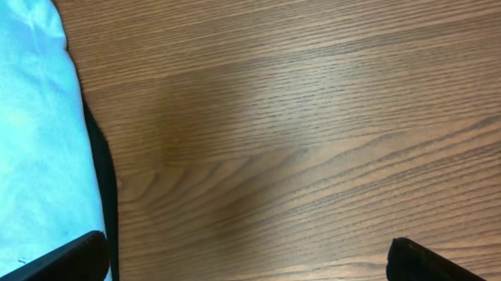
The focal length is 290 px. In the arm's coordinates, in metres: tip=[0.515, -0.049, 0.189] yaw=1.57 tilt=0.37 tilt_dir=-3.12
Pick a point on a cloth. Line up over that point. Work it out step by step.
Cloth: pixel (31, 207)
Where the gripper would land: (250, 162)
Offset right in the image: about -0.208 m
Offset up in the image: about -0.044 m
Image right, in the arm's axes = (cos(yaw), sin(yaw)) = (cos(1.57), sin(1.57)) = (0.001, 1.000)
Image up, in the arm's axes = (-sin(yaw), cos(yaw)) = (-1.000, 0.001)
Move = offset right * image right + offset up * image up = -0.208 * (0.001, 1.000) + (-0.044) * (-1.000, 0.001) = (0.044, -0.208) m
New position = tip + move = (0.515, -0.049) + (0.044, -0.208) = (0.559, -0.257) m
Length of the move = sqrt(0.044^2 + (-0.208)^2) = 0.213 m
Lined up to begin with (within 0.02 m)? 0.213 >= 0.02, so no
